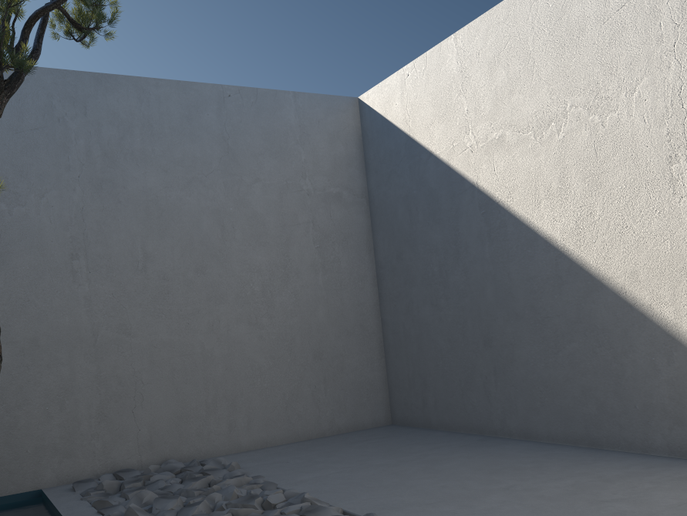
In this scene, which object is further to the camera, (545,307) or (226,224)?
(226,224)

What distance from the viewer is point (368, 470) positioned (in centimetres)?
383

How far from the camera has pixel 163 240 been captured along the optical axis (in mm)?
4827

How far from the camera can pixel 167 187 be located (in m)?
4.90

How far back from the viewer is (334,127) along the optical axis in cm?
570

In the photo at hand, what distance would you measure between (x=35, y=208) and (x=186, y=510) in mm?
2341

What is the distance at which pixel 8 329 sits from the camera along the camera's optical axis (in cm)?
423

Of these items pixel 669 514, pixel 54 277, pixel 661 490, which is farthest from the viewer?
pixel 54 277

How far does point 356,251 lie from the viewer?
222 inches

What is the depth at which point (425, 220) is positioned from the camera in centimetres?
512

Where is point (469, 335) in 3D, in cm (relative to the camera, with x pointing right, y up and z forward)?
(87, -54, 474)

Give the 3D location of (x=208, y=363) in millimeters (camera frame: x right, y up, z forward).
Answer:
(-974, -761, 4857)

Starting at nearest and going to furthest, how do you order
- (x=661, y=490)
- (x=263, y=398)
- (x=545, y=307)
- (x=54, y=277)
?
(x=661, y=490)
(x=545, y=307)
(x=54, y=277)
(x=263, y=398)

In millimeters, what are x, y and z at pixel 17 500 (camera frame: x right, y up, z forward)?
(-2032, -1505, 4103)

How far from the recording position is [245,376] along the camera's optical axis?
4985 mm

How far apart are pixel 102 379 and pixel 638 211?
3423mm

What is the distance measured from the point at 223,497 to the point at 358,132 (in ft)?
11.1

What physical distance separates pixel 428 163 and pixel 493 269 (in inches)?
40.0

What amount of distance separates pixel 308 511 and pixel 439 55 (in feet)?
11.0

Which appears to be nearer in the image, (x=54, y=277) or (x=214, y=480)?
(x=214, y=480)

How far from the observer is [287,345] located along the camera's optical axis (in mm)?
5197

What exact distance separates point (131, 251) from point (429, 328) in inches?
87.7

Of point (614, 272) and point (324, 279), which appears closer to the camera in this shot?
point (614, 272)
